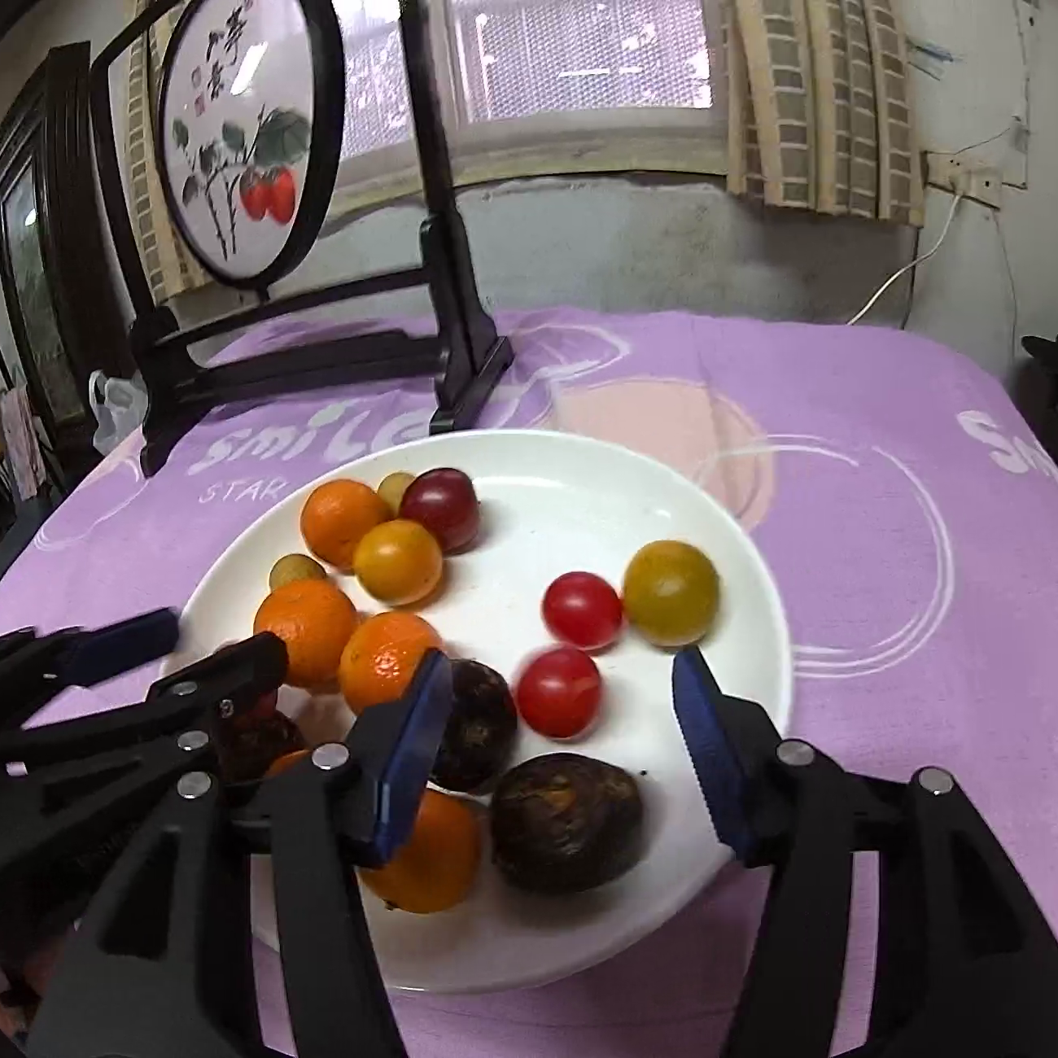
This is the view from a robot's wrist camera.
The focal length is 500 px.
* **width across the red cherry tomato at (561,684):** 3cm.
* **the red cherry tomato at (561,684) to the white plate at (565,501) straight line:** 11cm.
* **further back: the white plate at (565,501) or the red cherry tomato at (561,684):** The white plate.
